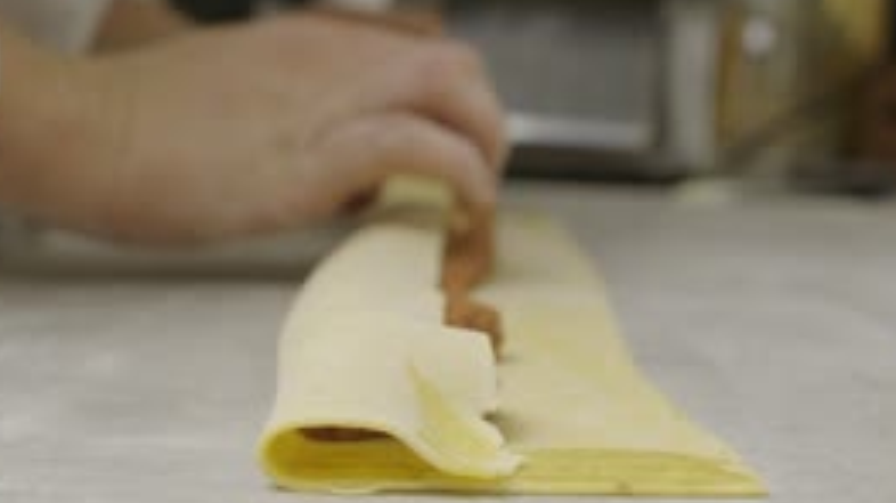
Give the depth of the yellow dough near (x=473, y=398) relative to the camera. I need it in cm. 59.0 centimetres
